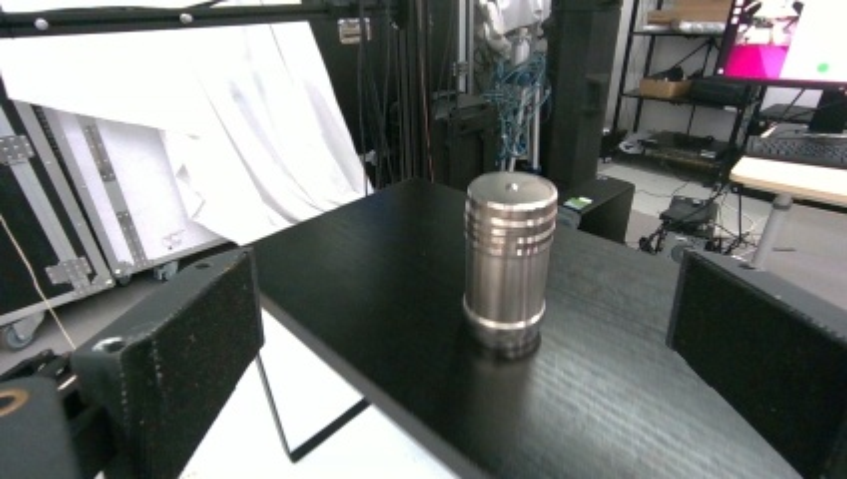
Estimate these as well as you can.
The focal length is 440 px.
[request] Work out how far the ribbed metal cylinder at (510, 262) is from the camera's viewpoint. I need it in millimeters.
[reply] 193 mm
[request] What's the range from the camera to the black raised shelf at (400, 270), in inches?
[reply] 11.2 in
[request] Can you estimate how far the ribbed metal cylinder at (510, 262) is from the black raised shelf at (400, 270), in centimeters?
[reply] 10.7 cm
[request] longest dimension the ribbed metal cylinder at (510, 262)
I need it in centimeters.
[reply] 9.1 cm
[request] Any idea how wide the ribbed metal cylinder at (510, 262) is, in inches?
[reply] 1.5 in
